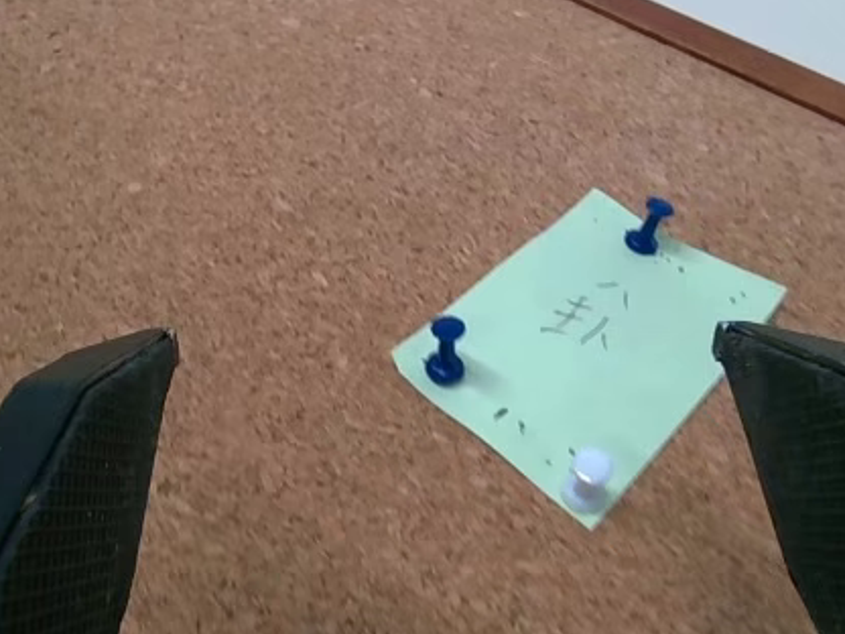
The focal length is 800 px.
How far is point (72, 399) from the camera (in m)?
0.076
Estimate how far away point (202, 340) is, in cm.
16.2
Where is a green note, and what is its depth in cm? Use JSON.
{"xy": [592, 328], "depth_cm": 16.9}
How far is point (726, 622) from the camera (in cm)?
12.7
